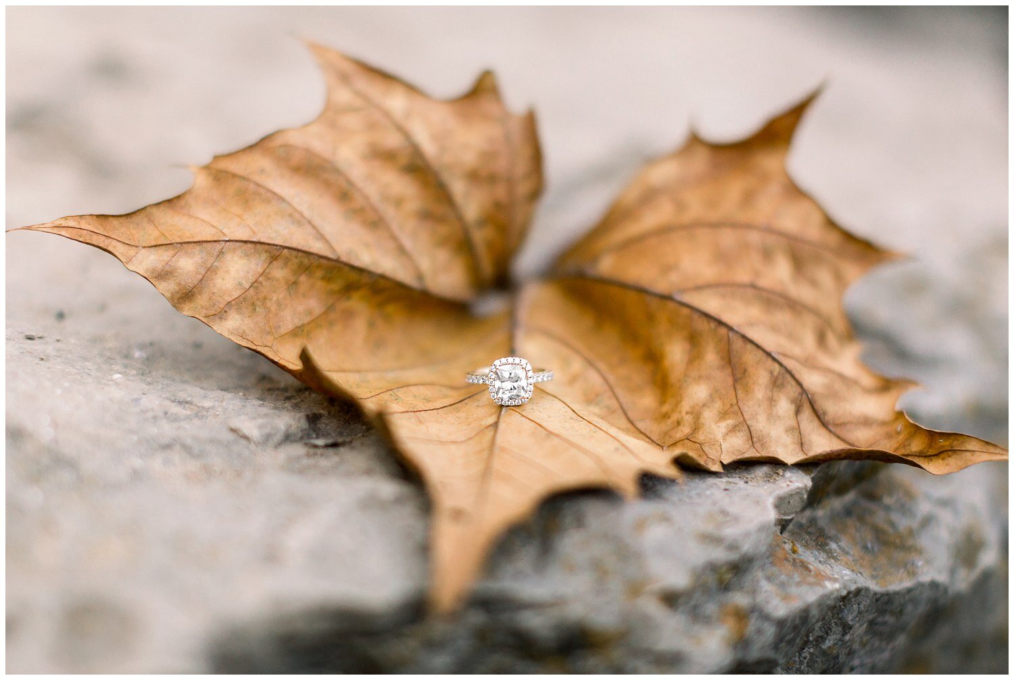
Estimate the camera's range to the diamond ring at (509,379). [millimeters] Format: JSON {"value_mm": 216}
